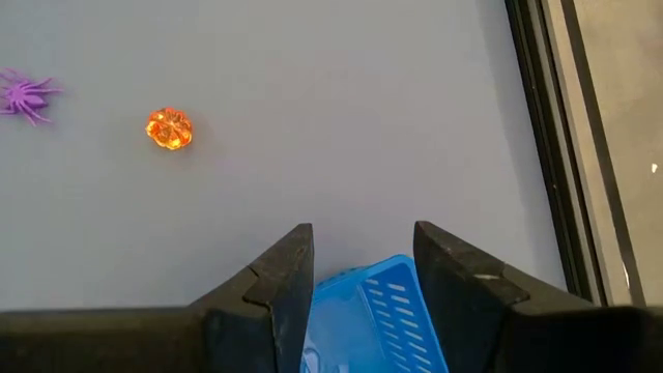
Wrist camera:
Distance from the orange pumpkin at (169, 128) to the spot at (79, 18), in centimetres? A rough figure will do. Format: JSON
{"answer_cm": 8}
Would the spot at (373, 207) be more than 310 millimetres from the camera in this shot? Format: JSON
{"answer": false}
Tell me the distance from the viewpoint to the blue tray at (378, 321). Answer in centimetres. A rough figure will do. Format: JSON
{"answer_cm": 21}
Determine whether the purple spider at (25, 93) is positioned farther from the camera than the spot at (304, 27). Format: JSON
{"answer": false}
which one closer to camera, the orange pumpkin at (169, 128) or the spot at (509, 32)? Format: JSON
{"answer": "orange pumpkin at (169, 128)"}
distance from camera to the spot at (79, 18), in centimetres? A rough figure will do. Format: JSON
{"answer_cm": 19}
